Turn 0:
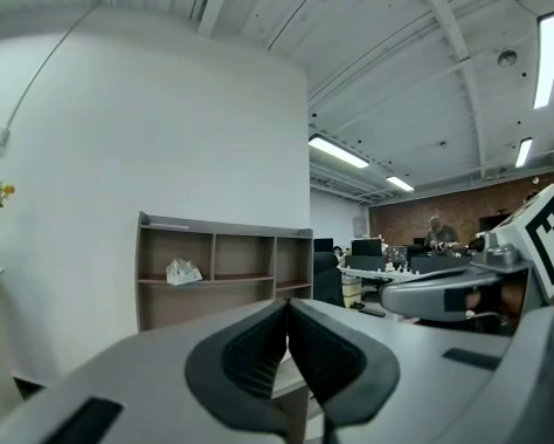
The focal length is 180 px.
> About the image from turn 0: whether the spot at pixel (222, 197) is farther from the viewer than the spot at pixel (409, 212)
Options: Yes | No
No
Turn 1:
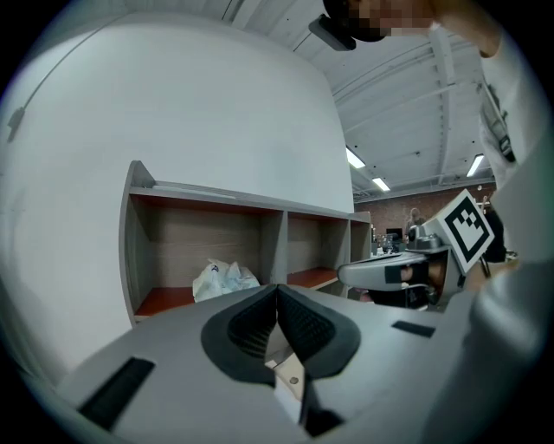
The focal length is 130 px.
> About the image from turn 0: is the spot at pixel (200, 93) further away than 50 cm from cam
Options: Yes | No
Yes
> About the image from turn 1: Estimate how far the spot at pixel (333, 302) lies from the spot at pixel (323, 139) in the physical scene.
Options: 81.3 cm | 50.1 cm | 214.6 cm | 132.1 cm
81.3 cm
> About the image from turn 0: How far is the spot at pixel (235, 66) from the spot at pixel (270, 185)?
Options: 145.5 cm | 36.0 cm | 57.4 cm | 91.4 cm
91.4 cm
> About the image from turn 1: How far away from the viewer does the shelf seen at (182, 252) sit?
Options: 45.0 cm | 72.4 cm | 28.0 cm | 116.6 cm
28.0 cm
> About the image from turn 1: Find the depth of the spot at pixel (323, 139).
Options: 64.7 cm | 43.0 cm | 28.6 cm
64.7 cm
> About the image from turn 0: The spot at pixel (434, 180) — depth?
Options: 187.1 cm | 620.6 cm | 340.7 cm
340.7 cm
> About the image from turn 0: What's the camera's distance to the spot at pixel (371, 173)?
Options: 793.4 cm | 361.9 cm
361.9 cm
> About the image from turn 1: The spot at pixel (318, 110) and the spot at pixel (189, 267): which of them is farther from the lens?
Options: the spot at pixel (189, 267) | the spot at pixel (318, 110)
the spot at pixel (318, 110)
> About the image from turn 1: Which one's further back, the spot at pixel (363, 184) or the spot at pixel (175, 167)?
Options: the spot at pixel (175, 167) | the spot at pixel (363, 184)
the spot at pixel (363, 184)
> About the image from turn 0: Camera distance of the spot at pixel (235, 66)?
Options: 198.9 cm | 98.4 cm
98.4 cm
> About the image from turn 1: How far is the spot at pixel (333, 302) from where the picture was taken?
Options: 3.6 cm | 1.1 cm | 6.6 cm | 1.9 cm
6.6 cm
